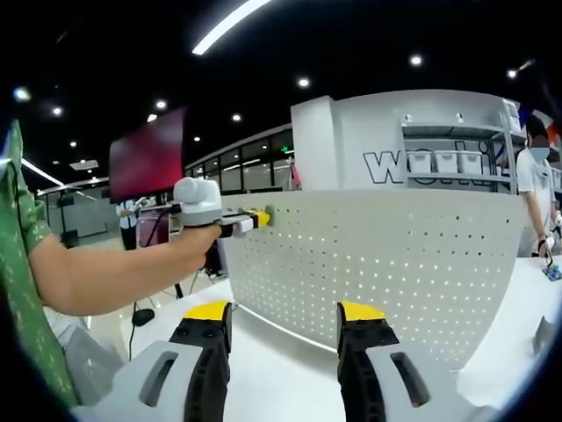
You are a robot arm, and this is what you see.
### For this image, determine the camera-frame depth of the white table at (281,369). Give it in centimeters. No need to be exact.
31 centimeters

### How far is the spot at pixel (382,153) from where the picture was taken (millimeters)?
2265 millimeters

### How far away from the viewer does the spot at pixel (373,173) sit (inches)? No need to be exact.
95 inches

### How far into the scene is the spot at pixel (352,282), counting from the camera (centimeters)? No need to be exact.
30 centimeters

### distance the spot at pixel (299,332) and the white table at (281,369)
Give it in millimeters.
119 millimeters

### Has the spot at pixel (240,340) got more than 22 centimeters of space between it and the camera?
yep

